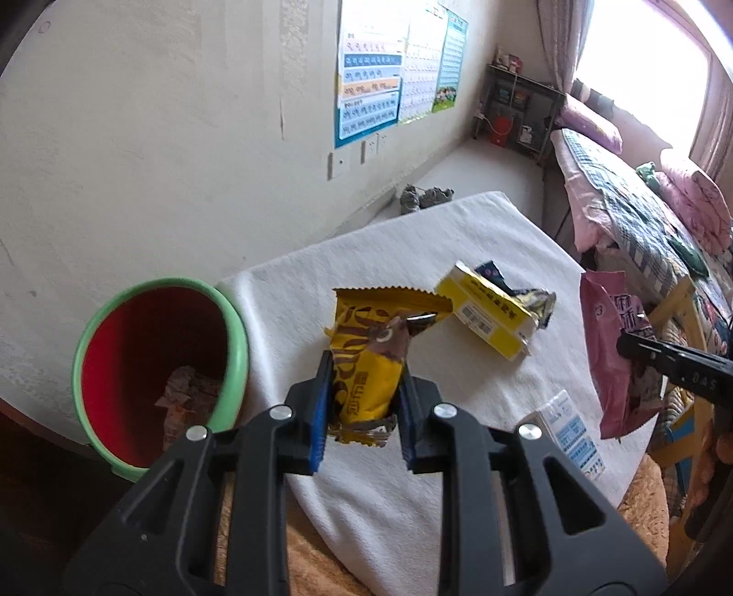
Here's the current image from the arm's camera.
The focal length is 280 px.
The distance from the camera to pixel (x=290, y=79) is 46.5 centimetres.
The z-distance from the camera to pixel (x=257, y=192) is 57.9 centimetres.
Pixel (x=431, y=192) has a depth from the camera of 120.7 centimetres.
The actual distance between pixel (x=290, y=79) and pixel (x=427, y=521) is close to 73.8 centimetres.
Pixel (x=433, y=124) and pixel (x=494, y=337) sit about 137.2 centimetres from each other.
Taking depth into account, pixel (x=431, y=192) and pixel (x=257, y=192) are 86.1 centimetres apart.
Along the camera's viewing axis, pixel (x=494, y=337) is 27.2 centimetres out.
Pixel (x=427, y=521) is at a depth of 17.7 centimetres.
